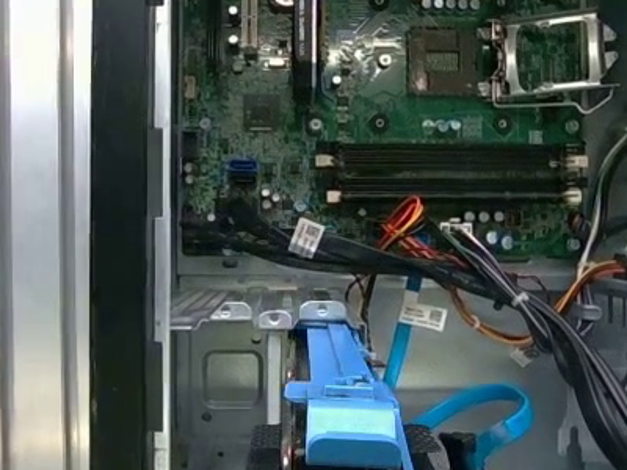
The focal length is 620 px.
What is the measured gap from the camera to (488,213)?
0.37m

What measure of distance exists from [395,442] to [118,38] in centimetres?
16.6

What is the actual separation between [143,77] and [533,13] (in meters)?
0.27

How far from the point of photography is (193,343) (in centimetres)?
38.5

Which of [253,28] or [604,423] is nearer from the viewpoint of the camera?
[604,423]

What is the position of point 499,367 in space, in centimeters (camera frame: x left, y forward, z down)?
(-11.7, 39.7, 8.3)

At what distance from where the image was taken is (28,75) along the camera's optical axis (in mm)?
382

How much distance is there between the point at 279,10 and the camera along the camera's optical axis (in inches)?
14.44

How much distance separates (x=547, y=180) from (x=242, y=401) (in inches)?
8.98

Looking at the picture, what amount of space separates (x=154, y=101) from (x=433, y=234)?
0.17 metres

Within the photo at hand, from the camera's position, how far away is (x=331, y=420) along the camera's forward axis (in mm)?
125

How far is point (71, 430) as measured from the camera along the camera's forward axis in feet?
1.27

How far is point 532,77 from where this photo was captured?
37.8 centimetres

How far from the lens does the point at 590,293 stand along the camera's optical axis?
361mm

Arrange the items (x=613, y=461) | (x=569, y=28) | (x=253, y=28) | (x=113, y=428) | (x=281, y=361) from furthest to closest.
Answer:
(x=569, y=28) → (x=253, y=28) → (x=613, y=461) → (x=281, y=361) → (x=113, y=428)

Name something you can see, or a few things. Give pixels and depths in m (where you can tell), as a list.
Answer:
- bay floor [221,381]: 0.386 m
- loose blue flat cable [518,422]
- carrier [348,436]: 0.119 m

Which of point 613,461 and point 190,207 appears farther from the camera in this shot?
point 190,207

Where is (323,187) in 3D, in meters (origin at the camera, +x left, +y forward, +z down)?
(-0.006, 0.370, -0.029)
